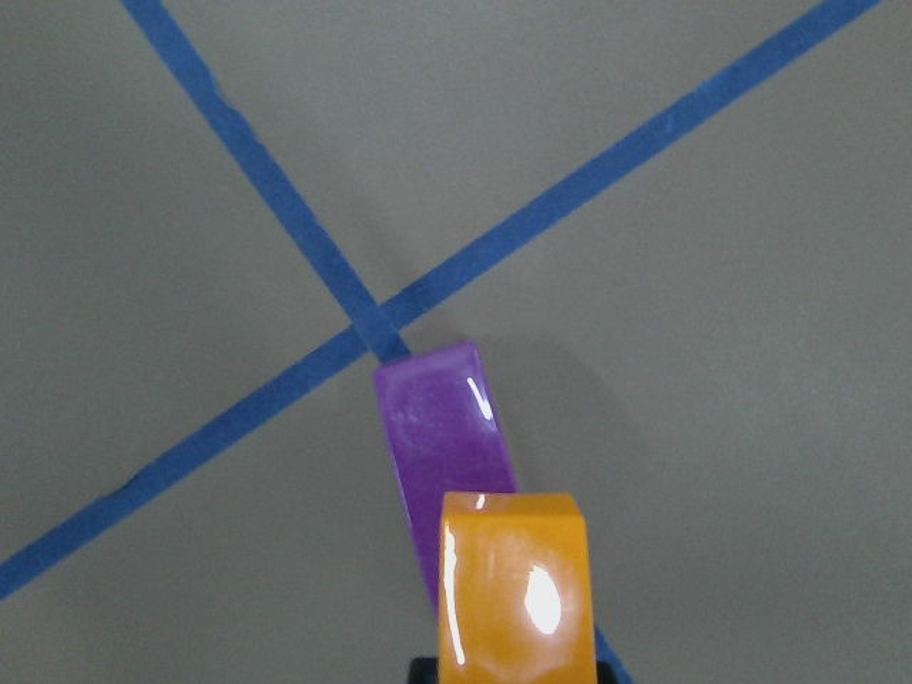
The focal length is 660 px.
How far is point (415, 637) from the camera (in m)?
0.21
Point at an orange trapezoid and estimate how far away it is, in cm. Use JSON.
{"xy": [513, 587], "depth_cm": 13.3}
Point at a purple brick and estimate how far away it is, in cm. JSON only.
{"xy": [443, 432], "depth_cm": 17.5}
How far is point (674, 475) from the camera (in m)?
0.21
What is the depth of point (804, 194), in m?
0.20
